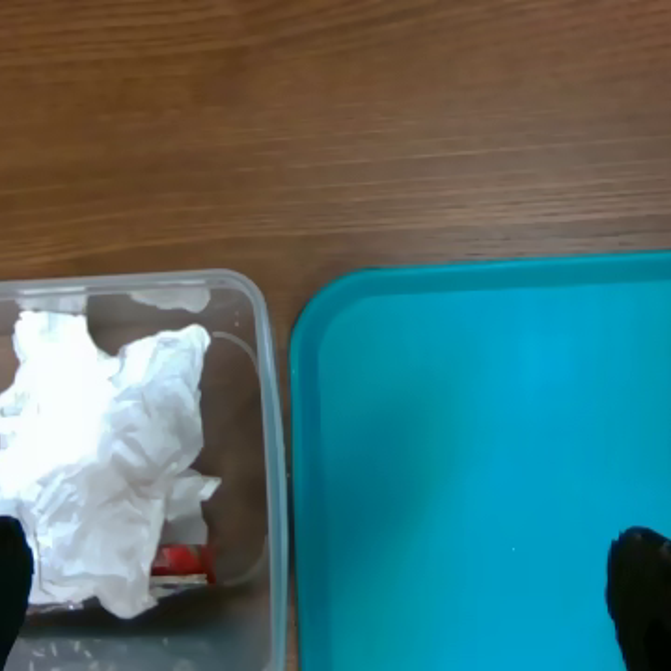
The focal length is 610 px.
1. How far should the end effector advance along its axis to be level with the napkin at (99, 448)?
~19.3 centimeters
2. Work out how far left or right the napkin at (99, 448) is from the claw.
Left 11.9 centimeters
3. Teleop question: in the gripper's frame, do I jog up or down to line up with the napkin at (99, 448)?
Down
